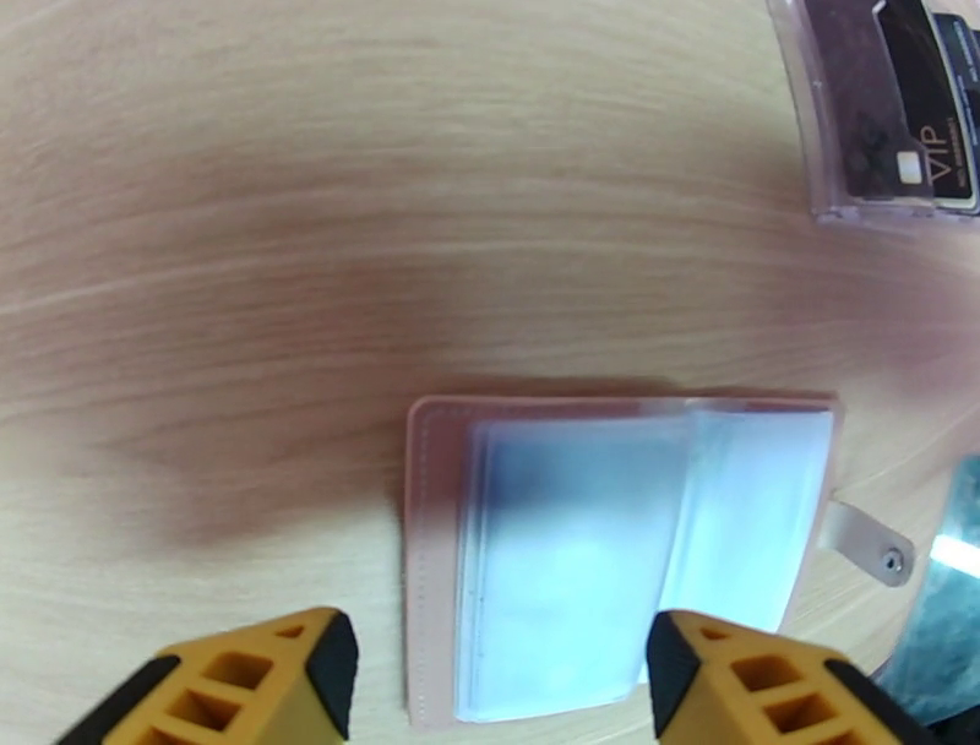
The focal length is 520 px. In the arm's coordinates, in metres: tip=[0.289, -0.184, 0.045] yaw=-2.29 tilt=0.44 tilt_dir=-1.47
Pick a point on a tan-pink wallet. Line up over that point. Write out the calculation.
Tan-pink wallet: at (428, 553)
Spot straight below the gripper: (459, 557)
Error right in the image: about -0.006 m
Error up in the image: about 0.000 m
Image right, in the arm's axes = (cos(yaw), sin(yaw)) = (cos(-2.29), sin(-2.29)) = (-0.659, -0.752)
Image up, in the arm's axes = (-sin(yaw), cos(yaw)) = (0.752, -0.659)
Move = error right * image right + error up * image up = -0.006 * (-0.659, -0.752) + 0.000 * (0.752, -0.659) = (0.004, 0.005) m
Target = tip + move = (0.289, -0.184) + (0.004, 0.005) = (0.293, -0.179) m
Distance to move = sqrt(0.004^2 + 0.005^2) = 0.006 m
Lined up before moving (within 0.02 m)? 0.006 < 0.02, so yes
